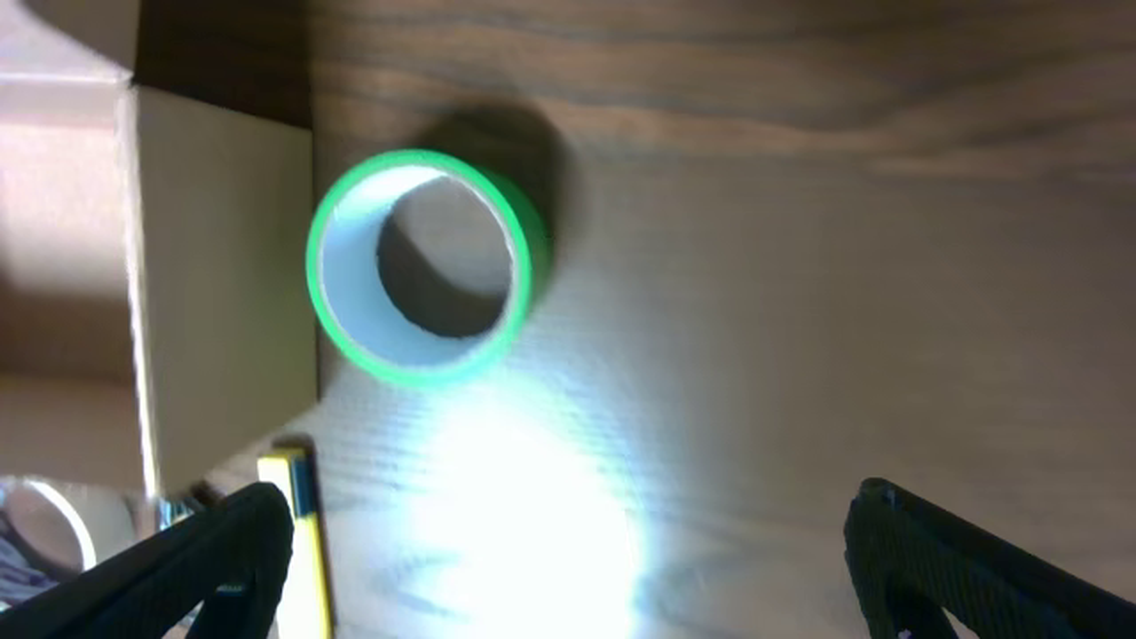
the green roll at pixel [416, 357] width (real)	0.090 metres.
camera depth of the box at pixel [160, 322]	0.185 metres.
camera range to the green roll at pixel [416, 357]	0.244 metres.
